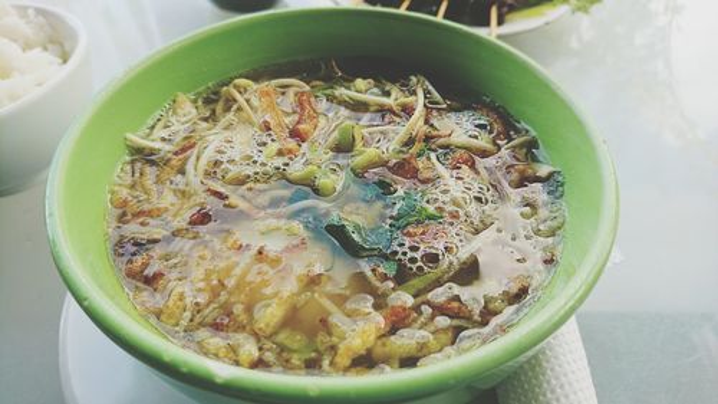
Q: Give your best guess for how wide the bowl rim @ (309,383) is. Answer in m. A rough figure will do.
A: 0.16 metres.
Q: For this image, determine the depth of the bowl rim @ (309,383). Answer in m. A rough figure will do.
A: 0.33 metres.
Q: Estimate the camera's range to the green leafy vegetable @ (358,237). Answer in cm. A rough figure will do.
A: 42 centimetres.
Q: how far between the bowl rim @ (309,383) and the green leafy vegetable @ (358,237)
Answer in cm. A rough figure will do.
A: 9 centimetres.
